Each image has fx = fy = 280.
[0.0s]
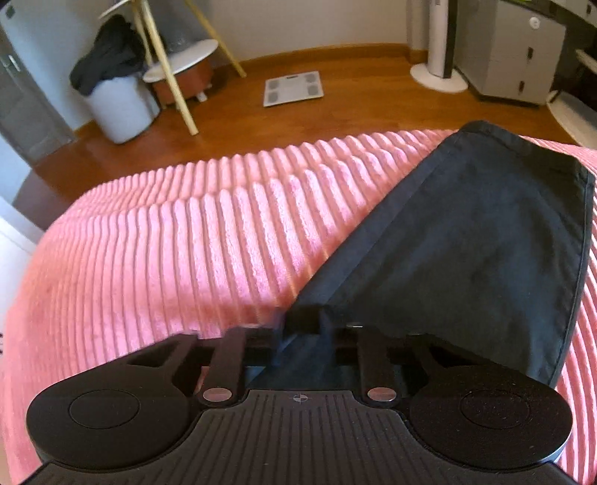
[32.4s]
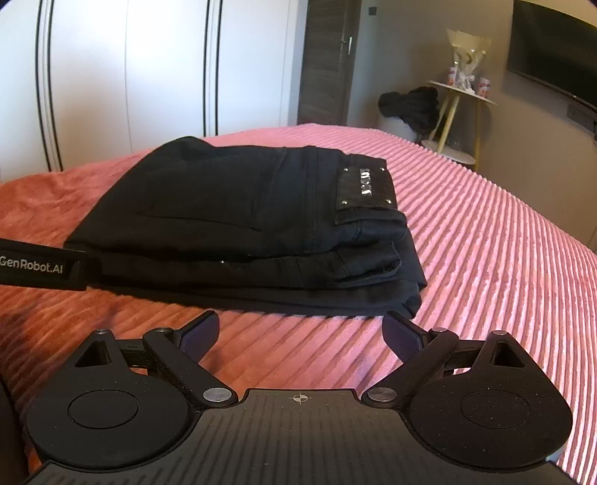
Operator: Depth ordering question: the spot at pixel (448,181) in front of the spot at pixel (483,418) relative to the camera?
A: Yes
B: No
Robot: B: No
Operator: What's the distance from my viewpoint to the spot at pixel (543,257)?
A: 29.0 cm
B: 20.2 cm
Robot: A: 29.0 cm
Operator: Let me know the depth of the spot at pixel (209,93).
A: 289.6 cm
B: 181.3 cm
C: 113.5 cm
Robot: C: 113.5 cm
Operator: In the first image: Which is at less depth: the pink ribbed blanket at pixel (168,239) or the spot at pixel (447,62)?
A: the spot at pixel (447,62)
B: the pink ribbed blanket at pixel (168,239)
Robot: B: the pink ribbed blanket at pixel (168,239)
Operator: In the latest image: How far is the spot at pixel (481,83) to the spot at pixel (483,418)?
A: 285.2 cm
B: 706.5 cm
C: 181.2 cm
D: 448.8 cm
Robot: C: 181.2 cm
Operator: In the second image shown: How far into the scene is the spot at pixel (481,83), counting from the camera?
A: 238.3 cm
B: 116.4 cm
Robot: B: 116.4 cm
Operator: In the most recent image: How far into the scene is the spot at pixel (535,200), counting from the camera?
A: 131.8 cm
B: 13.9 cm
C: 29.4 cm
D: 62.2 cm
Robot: A: 131.8 cm
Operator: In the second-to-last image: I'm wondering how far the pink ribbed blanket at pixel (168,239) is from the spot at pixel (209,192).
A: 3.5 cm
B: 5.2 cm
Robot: B: 5.2 cm
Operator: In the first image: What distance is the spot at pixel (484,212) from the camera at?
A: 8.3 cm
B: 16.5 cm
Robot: B: 16.5 cm
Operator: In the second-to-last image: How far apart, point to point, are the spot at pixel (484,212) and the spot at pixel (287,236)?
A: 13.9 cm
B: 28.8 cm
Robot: A: 13.9 cm
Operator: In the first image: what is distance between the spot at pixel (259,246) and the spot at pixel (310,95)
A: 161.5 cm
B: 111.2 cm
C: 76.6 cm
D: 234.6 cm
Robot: B: 111.2 cm
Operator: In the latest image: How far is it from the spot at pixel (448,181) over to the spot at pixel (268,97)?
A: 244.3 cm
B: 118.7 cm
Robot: B: 118.7 cm
